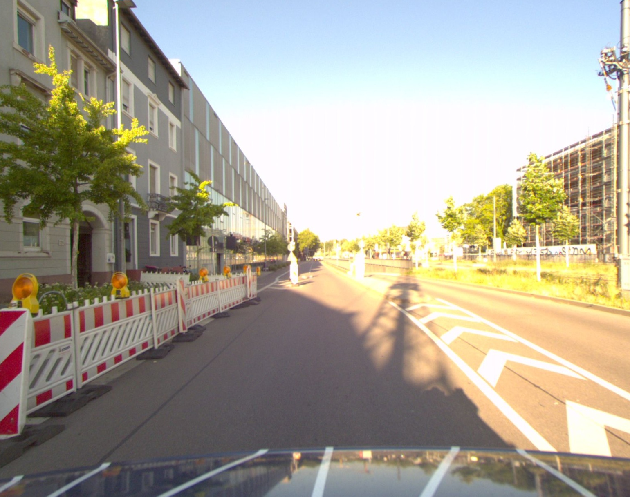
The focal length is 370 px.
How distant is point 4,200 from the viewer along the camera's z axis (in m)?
10.0

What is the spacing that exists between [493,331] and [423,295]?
7.54 metres

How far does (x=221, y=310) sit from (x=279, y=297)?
586 centimetres

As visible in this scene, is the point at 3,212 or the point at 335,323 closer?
the point at 335,323

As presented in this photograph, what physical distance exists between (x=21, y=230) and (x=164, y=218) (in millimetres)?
11775

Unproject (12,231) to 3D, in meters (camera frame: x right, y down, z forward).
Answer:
(-10.26, -0.54, 13.16)

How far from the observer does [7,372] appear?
10.1 ft

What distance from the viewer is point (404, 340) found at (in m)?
7.18

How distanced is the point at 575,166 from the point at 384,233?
38.5 meters

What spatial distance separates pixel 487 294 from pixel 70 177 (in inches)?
569

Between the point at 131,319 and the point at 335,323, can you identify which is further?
the point at 335,323

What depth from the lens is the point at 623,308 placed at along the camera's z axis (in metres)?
9.16

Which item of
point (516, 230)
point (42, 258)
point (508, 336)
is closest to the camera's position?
point (508, 336)

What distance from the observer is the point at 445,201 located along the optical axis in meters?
27.0

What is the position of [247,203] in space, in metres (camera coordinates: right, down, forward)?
(-10.17, -6.78, 58.05)

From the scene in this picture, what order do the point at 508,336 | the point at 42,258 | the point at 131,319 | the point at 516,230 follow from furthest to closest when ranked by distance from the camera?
the point at 516,230 > the point at 42,258 > the point at 508,336 > the point at 131,319

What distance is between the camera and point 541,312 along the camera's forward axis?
9.84m

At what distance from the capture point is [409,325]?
28.2 ft

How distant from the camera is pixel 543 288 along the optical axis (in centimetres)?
1430

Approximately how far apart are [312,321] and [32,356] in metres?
6.71

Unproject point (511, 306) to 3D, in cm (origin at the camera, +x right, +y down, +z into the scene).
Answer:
(607, 179, 1111)

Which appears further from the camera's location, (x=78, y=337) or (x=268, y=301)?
(x=268, y=301)

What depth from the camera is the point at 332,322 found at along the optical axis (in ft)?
31.8
